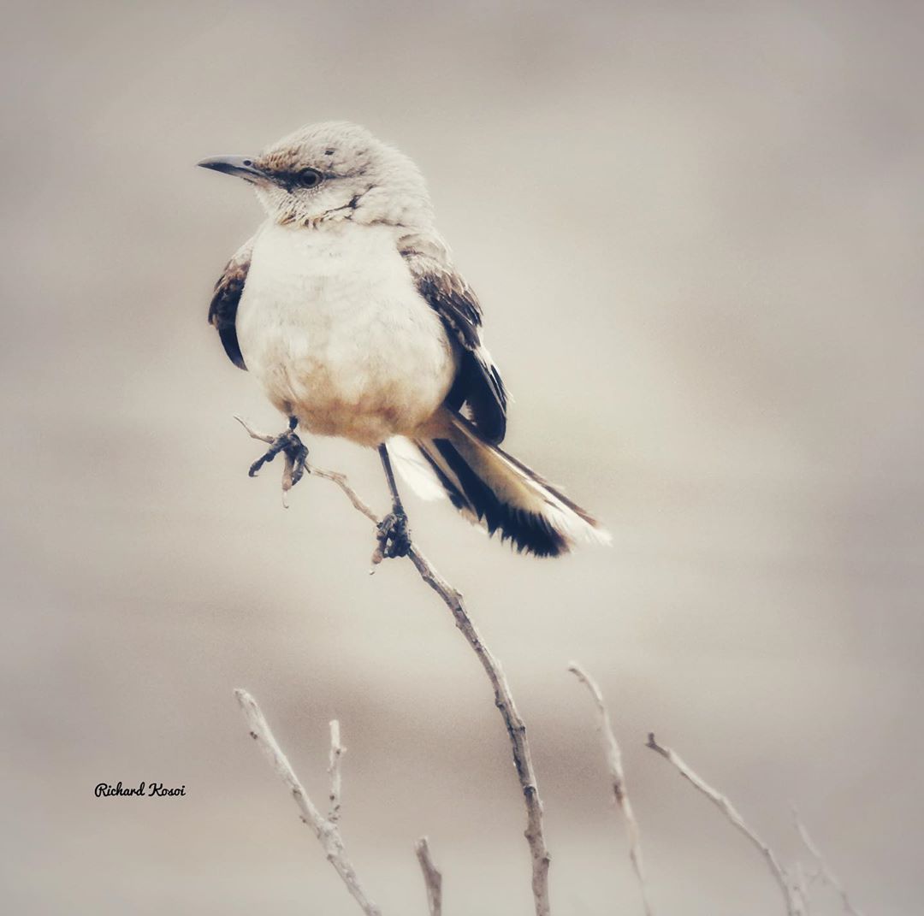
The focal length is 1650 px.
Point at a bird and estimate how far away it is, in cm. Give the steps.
Location: (376, 335)
Endpoints: (261, 154), (530, 553)
Size in pixels = sqrt((530 - 261)**2 + (553 - 154)**2) = 481 px
True size ~ 11.8 cm
Distance = focal length * true size / size in pixels = 1650 * 11.8 / 481 = 40.5 cm
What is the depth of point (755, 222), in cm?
53.4
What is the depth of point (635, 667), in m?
0.515
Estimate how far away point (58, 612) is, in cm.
50.3
